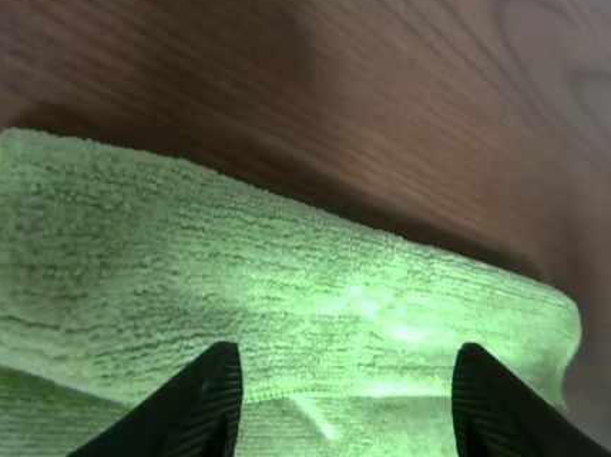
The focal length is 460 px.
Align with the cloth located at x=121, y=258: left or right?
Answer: left
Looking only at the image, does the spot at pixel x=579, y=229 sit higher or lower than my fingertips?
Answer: Higher.
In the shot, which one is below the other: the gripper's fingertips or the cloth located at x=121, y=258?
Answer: The gripper's fingertips.
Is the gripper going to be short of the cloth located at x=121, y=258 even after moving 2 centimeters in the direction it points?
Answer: Yes.
